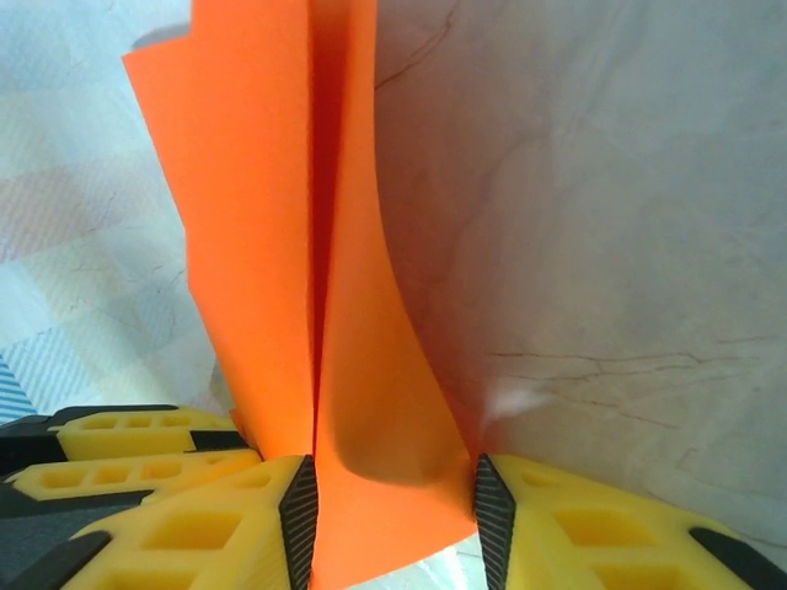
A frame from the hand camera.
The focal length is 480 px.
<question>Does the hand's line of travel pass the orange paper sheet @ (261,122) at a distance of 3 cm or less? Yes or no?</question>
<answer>no</answer>
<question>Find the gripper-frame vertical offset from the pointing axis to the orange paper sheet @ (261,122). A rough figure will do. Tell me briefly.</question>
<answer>Go 6 cm up.</answer>
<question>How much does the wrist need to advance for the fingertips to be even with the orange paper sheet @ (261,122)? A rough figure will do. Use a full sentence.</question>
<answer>Along the gripper's pointing direction, the orange paper sheet @ (261,122) lies ahead of the fingertips by 2 cm.</answer>
